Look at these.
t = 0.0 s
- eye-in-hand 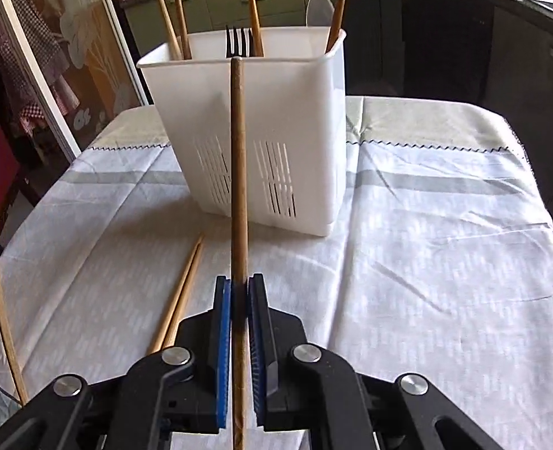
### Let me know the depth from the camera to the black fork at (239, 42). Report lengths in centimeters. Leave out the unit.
23.9

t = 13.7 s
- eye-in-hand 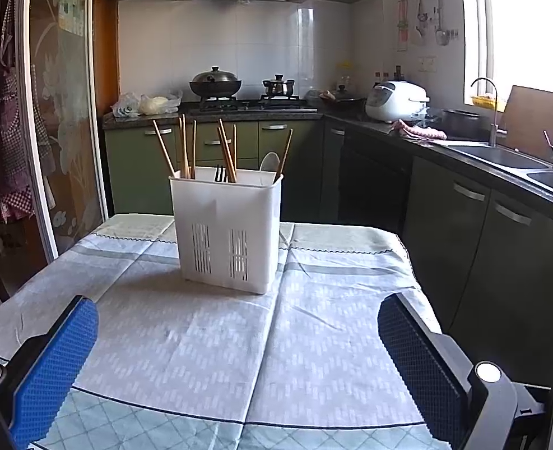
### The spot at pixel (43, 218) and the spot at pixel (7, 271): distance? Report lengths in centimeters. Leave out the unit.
116.0

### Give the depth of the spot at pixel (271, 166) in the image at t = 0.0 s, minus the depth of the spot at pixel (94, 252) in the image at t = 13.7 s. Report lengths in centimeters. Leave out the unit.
-30.4

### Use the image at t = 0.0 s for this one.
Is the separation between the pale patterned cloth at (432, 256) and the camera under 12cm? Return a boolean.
false

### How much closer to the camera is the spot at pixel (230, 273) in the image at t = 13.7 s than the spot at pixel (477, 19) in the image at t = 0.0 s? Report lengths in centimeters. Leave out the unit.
32.7

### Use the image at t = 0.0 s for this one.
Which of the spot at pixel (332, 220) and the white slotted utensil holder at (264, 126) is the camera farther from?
spot at pixel (332, 220)

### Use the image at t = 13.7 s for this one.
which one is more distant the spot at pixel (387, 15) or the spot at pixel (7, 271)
spot at pixel (387, 15)

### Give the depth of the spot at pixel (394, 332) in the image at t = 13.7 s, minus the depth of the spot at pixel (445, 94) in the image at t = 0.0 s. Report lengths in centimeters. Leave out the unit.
-107.8

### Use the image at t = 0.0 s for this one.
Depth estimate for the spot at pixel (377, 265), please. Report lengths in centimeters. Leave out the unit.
26.8

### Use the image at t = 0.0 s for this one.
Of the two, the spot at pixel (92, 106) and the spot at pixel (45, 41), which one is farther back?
spot at pixel (92, 106)

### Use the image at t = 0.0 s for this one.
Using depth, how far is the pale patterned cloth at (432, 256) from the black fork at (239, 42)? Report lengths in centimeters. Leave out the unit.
22.9

